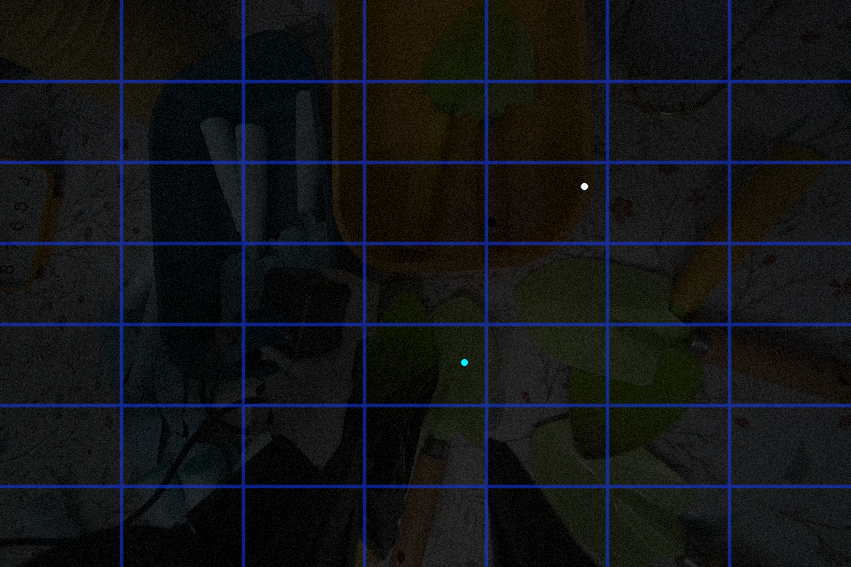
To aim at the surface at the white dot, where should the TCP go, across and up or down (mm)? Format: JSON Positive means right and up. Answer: {"right_mm": 86, "up_mm": 52}
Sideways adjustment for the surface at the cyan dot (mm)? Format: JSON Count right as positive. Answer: {"right_mm": 27}
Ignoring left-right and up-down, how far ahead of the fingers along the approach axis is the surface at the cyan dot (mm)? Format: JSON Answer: {"value_mm": 131}
